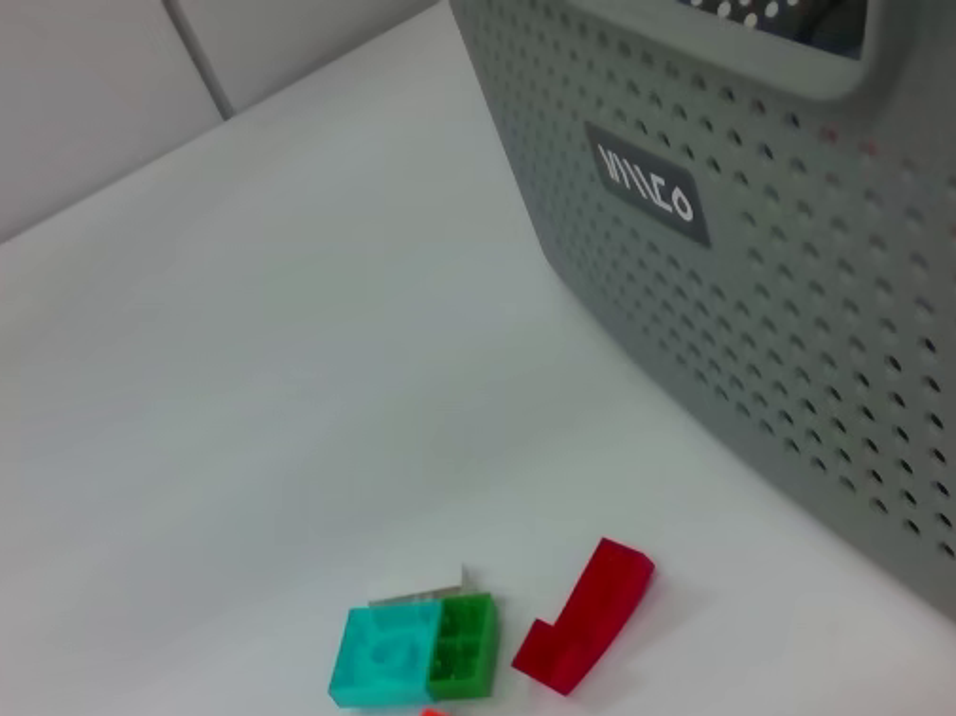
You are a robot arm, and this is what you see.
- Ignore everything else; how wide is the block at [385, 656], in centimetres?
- Looks like 3.4 cm.
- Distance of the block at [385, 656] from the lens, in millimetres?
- Maybe 340 mm.
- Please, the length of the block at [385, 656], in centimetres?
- close to 5.0 cm
